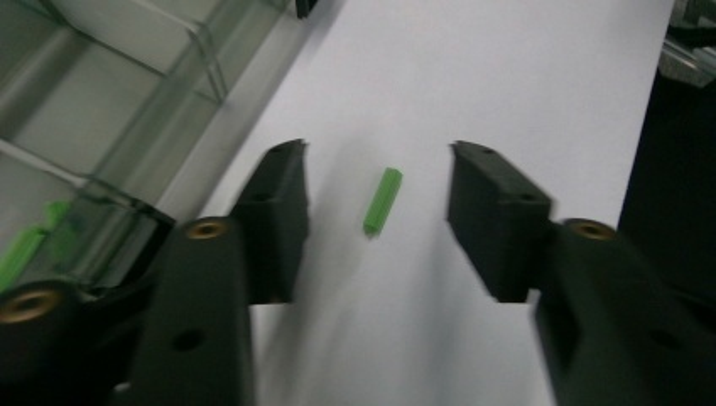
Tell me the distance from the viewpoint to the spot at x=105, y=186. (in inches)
3
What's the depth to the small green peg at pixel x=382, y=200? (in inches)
5
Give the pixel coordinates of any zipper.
can't see any zipper
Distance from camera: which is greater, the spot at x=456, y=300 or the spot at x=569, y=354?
spot at x=456, y=300
